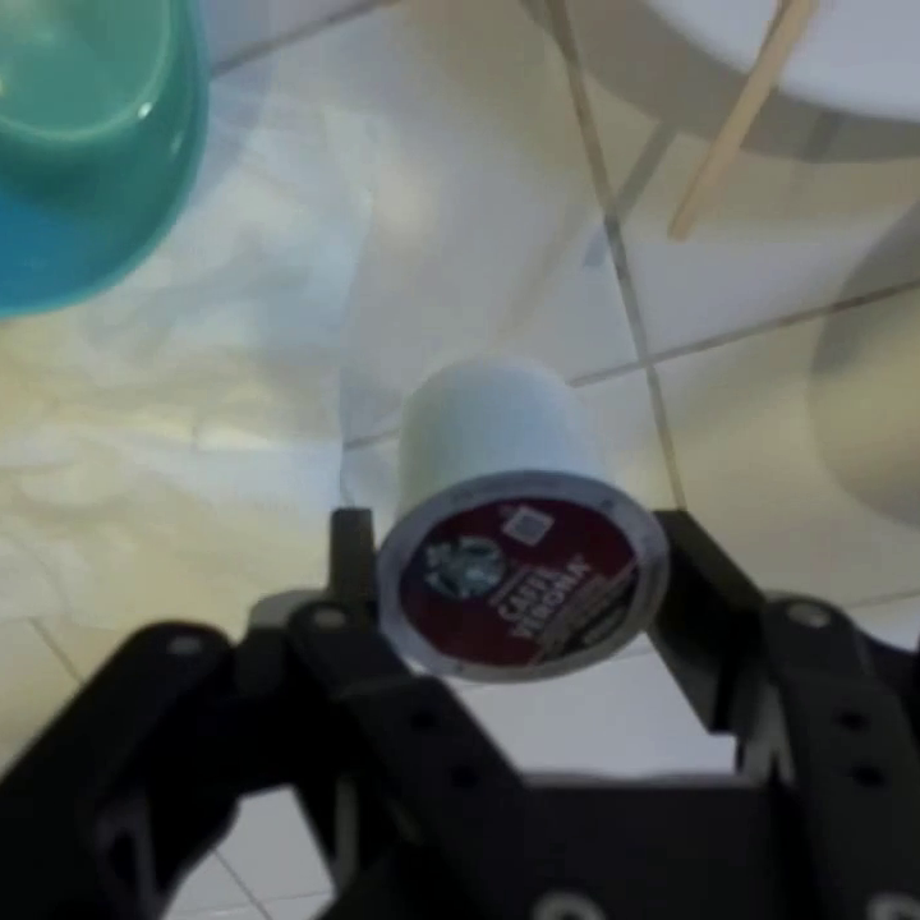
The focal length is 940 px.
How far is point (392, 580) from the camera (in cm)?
15.3
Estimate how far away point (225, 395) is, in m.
0.259
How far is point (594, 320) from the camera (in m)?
0.251
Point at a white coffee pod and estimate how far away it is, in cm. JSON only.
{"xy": [524, 553], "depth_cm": 15.0}
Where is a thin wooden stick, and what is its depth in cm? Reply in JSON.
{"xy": [768, 72], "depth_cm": 18.7}
